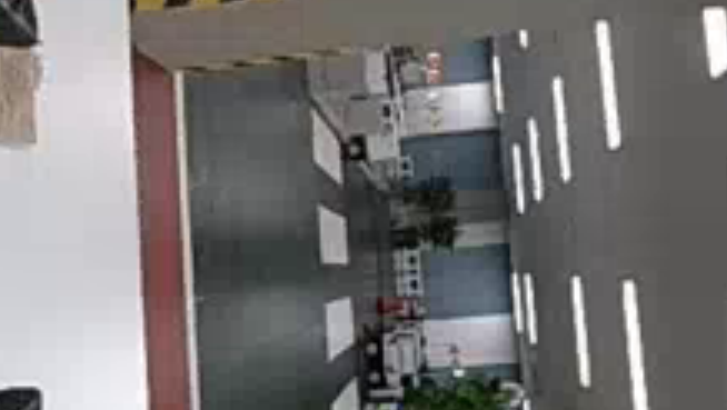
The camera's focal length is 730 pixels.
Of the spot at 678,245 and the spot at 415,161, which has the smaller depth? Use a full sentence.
Comparing the spot at 678,245 and the spot at 415,161, the smaller distance from the camera belongs to the spot at 678,245.

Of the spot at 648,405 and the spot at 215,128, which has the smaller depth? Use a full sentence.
Comparing the spot at 648,405 and the spot at 215,128, the smaller distance from the camera belongs to the spot at 215,128.

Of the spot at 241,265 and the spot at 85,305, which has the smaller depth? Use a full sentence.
Comparing the spot at 241,265 and the spot at 85,305, the smaller distance from the camera belongs to the spot at 85,305.

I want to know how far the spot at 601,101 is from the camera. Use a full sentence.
Measured from the camera, the spot at 601,101 is 6.86m away.

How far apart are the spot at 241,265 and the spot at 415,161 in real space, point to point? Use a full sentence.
Taking depth into account, the spot at 241,265 and the spot at 415,161 are 7.36m apart.

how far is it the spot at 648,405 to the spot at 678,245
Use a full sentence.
A string stretched from the spot at 648,405 to the spot at 678,245 would measure 1.73m.

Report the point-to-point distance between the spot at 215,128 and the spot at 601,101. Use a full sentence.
A string stretched from the spot at 215,128 to the spot at 601,101 would measure 4.34m.

